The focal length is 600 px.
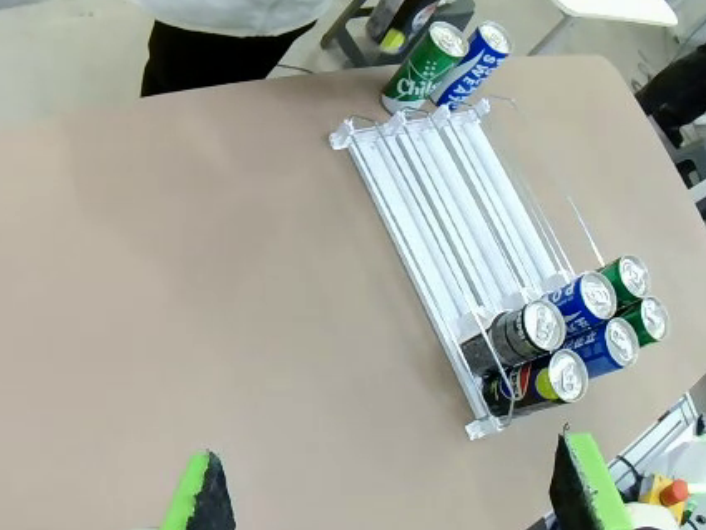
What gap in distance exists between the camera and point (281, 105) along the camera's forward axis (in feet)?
2.226

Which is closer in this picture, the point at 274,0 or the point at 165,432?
the point at 165,432

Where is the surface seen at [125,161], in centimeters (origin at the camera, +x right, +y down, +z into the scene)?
(-22.9, -10.5, 57.4)

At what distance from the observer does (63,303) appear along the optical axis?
1.637 ft

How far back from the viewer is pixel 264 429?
536mm

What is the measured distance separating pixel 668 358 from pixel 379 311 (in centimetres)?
49.3

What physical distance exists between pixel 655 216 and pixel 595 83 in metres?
0.269

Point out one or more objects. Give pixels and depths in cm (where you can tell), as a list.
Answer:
- desk [147,299]: 53.3 cm
- clear rack [454,208]

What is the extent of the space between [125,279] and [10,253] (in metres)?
0.113

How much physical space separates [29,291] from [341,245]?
0.321 m

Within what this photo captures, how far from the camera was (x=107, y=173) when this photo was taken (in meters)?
0.560

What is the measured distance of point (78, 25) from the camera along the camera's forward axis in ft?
5.411

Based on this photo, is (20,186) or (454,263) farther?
(454,263)

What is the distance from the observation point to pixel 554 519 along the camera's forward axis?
778 millimetres

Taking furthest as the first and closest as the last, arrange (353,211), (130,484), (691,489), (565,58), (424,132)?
(565,58), (691,489), (424,132), (353,211), (130,484)

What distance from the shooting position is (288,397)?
1.825 feet

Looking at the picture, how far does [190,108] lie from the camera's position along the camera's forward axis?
0.627 metres

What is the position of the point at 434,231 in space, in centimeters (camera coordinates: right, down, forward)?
(9.5, -3.9, 69.6)
